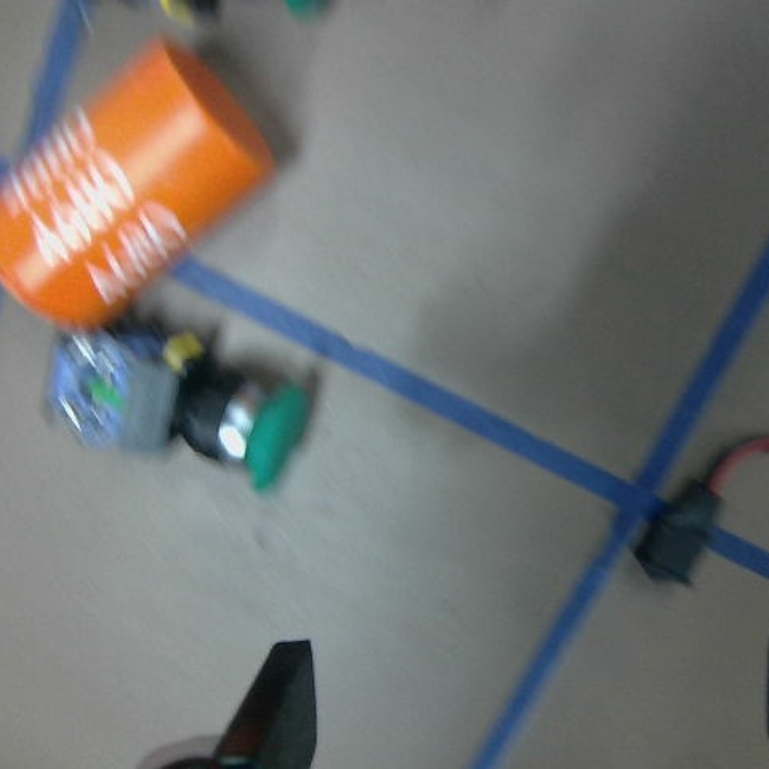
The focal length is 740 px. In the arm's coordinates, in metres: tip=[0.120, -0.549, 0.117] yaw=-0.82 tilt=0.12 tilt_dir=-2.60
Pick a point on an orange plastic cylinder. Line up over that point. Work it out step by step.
Orange plastic cylinder: at (146, 167)
Where the gripper would land: (519, 460)
Gap right in the picture: about -0.116 m
Gap up in the picture: about 0.108 m
Picture right, in the arm's axes = (cos(yaw), sin(yaw)) = (cos(-0.82), sin(-0.82)) = (0.682, -0.731)
Picture up, in the arm's axes = (-sin(yaw), cos(yaw)) = (0.731, 0.682)
Move = gap right * picture right + gap up * picture up = -0.116 * (0.682, -0.731) + 0.108 * (0.731, 0.682) = (0.000, 0.158) m
Goal = tip + move = (0.120, -0.549) + (0.000, 0.158) = (0.120, -0.391) m
Length of the move = sqrt(0.000^2 + 0.158^2) = 0.158 m
Lined up to begin with (within 0.02 m)? 0.158 >= 0.02, so no
